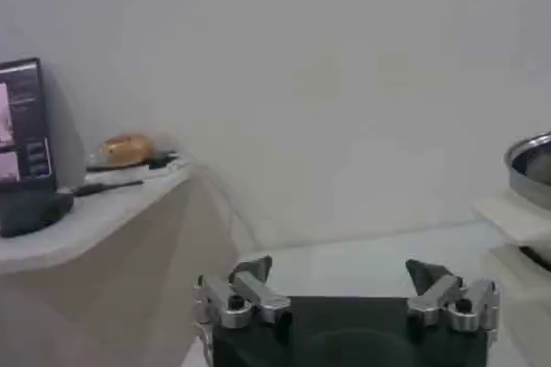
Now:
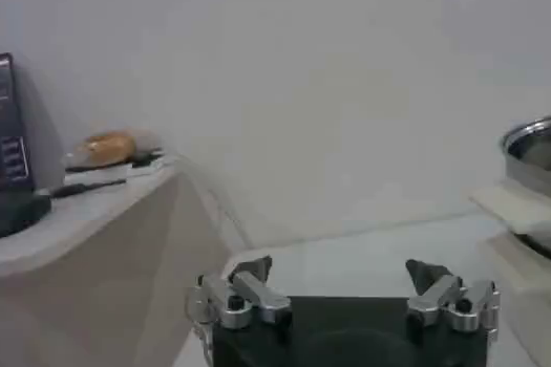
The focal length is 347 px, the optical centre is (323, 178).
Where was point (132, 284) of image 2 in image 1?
[145, 281]
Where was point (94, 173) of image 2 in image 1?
[113, 173]
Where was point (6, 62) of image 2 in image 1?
[34, 66]
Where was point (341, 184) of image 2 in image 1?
[350, 189]
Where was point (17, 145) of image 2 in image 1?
[41, 145]
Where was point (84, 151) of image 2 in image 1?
[105, 152]
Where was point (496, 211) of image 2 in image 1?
[498, 223]
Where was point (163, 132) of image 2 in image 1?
[178, 135]
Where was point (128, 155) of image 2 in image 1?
[145, 157]
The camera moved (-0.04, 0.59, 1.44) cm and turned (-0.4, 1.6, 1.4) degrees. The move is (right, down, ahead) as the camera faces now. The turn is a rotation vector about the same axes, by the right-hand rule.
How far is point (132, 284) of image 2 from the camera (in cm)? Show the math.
Match in image 1: (145, 281)
Lens distortion: small
With the camera's turn undone = (145, 281) rotated by (0.4, -1.6, -1.4) degrees = (136, 284)
Disparity in x = 136 − 132 = 4 px, too small to triangulate
Depth by eye ≈ 76.9 cm
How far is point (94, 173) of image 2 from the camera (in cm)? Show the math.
Match in image 1: (113, 173)
Lens distortion: small
With the camera's turn undone = (113, 173) rotated by (0.4, -1.6, -1.4) degrees = (99, 176)
Disparity in x = 99 − 94 = 5 px, too small to triangulate
Depth by eye ≈ 59.4 cm
